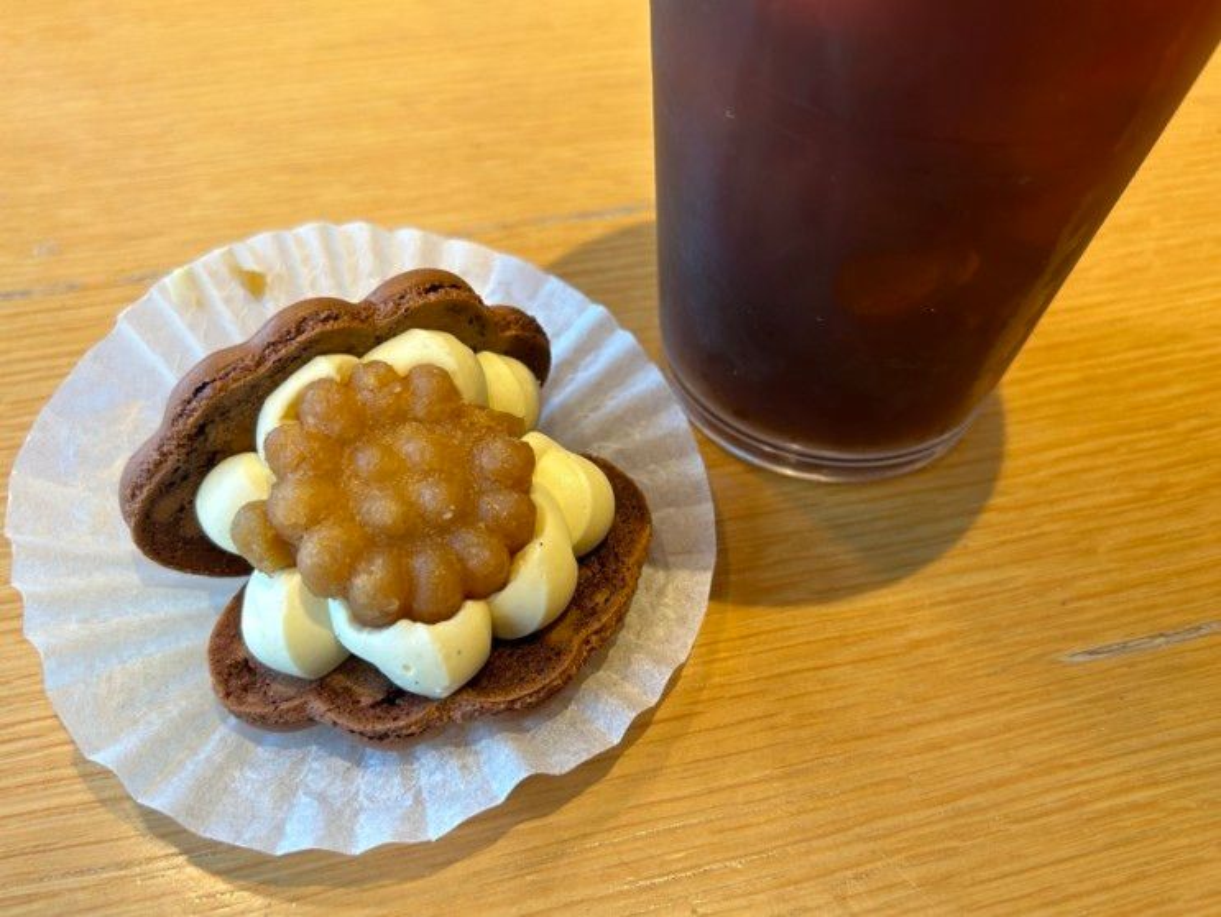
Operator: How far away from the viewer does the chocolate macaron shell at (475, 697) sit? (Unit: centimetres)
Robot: Approximately 26.5 centimetres.
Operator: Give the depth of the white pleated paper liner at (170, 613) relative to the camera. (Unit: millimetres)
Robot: Approximately 284 millimetres.
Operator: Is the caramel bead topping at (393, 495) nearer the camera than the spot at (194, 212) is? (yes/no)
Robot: Yes.
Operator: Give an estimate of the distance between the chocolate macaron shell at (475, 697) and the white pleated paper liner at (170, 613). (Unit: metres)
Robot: Approximately 0.060 metres.
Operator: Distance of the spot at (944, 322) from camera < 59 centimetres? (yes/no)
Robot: Yes.
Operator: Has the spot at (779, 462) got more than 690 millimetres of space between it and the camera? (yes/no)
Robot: No.
